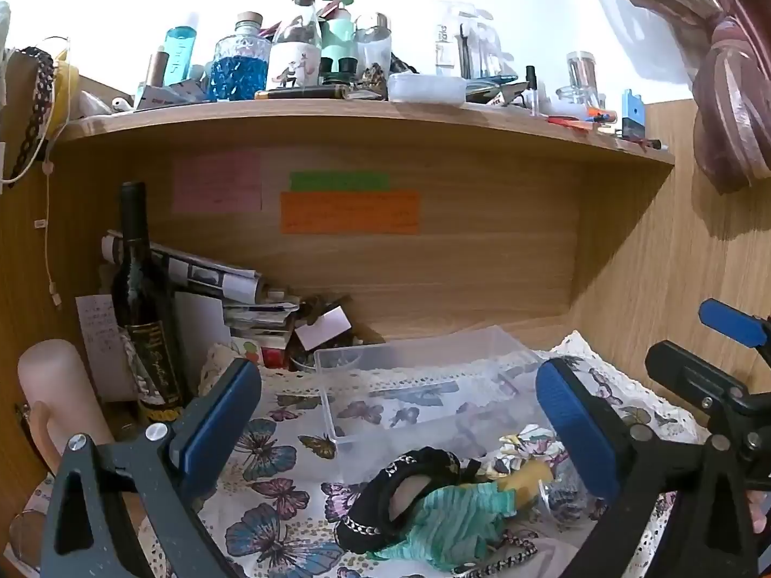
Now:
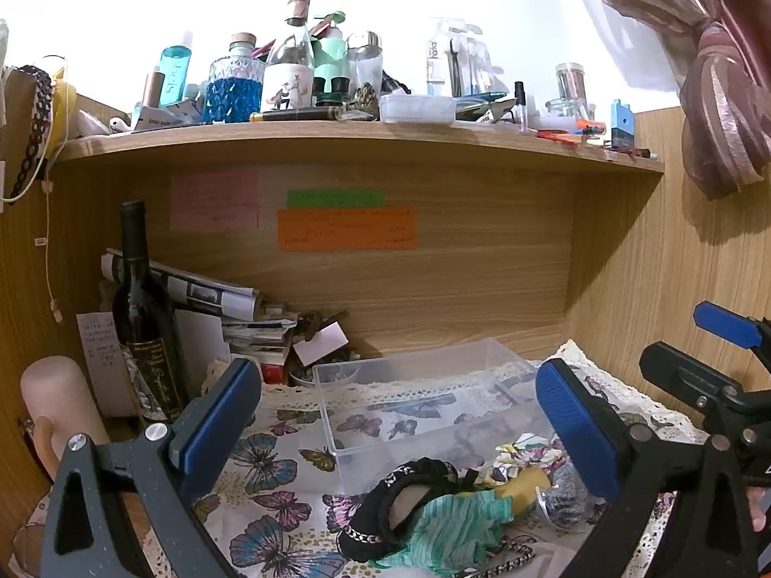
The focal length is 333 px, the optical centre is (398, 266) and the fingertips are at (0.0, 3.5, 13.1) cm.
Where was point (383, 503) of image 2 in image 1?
[382, 494]
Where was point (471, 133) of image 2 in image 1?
[481, 115]
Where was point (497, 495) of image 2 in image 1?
[500, 487]
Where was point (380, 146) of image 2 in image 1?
[386, 126]
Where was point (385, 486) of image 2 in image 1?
[386, 476]
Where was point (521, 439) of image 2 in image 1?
[526, 431]
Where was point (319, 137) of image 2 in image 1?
[325, 116]
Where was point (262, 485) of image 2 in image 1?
[260, 472]
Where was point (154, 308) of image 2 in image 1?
[153, 292]
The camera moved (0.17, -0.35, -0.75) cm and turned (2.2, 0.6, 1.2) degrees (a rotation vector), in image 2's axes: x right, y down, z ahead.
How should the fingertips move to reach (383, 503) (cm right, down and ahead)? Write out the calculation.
Same point in image 1: (382, 494)
Lens distortion: too large to triangulate
Depth ~ 17.4 cm
Right of the camera ~ -1.0 cm
Down from the camera ~ 15.2 cm
From the fingertips = (right, down, depth) - fingertips = (-1.0, 15.2, 17.4) - (0.0, 3.5, 13.1) = (-1.0, 11.7, 4.3) cm
Would the fingertips close on that exact spot? no
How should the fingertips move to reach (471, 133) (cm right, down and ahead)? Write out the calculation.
Same point in image 1: (481, 115)
Lens distortion: too large to triangulate
Depth ~ 28.2 cm
Right of the camera ~ 6.7 cm
Down from the camera ~ -12.2 cm
From the fingertips = (right, down, depth) - fingertips = (6.7, -12.2, 28.2) - (0.0, 3.5, 13.1) = (6.7, -15.7, 15.1) cm
Would the fingertips close on that exact spot? no
